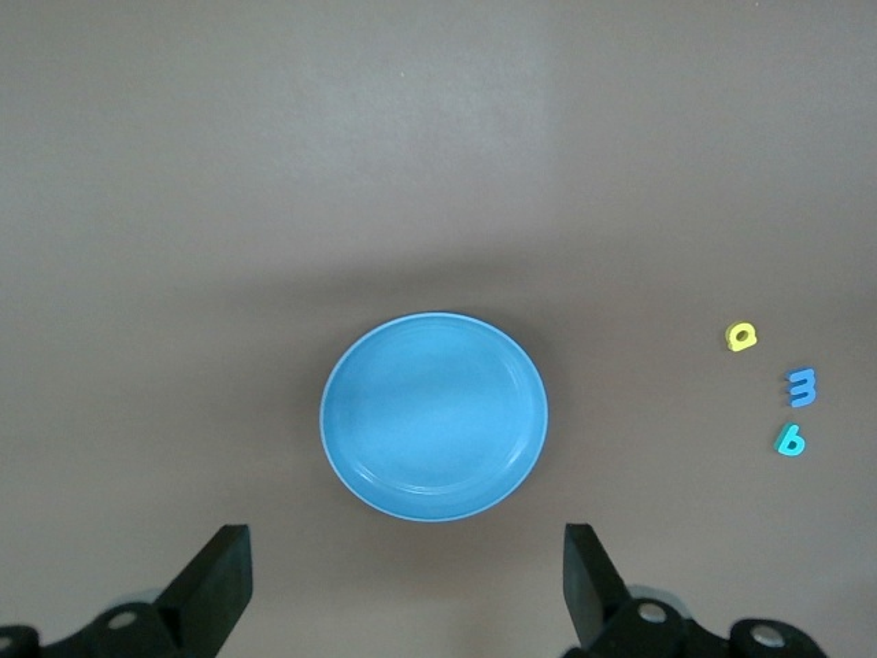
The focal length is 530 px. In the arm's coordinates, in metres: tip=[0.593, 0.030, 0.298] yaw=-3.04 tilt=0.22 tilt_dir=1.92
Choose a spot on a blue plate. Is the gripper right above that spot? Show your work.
Blue plate: pixel (433, 411)
Going straight down, the gripper lands at: (410, 300)
Error right in the image ≈ 0.017 m
Error up in the image ≈ -0.103 m
Image right, in the arm's axes = (cos(yaw), sin(yaw)) = (cos(-3.04), sin(-3.04)) = (-0.995, -0.101)
Image up, in the arm's axes = (-sin(yaw), cos(yaw)) = (0.101, -0.995)
Move = error right * image right + error up * image up = 0.017 * (-0.995, -0.101) + (-0.103) * (0.101, -0.995) = (-0.027, 0.101) m
New position = tip + move = (0.593, 0.030) + (-0.027, 0.101) = (0.566, 0.131) m
Length of the move = sqrt((-0.027)^2 + 0.101^2) = 0.105 m
Lined up (within 0.02 m)? 0.105 >= 0.02, so no
